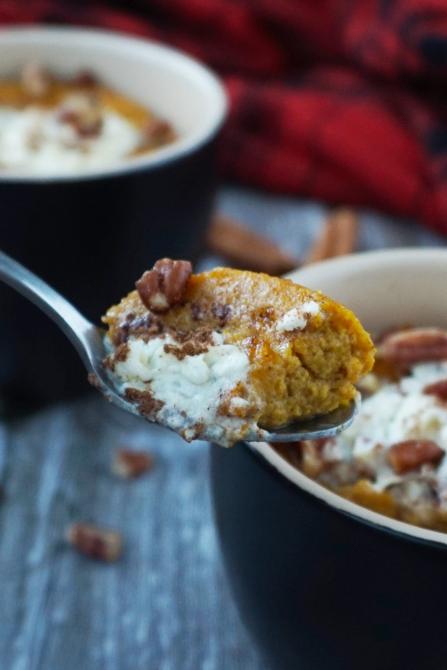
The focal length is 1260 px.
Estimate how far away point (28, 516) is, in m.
0.344
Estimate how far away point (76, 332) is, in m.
0.262
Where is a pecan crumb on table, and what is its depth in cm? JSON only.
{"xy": [95, 541], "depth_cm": 33.2}
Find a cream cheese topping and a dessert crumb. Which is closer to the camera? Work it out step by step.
Cream cheese topping: at (190, 386), depth ≈ 24.8 cm
Dessert crumb: at (131, 463), depth ≈ 35.9 cm
Comparison: 24.8 < 35.9
Closer to the camera: cream cheese topping
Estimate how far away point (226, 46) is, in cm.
54.7
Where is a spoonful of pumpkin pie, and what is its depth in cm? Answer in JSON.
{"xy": [235, 355], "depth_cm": 24.6}
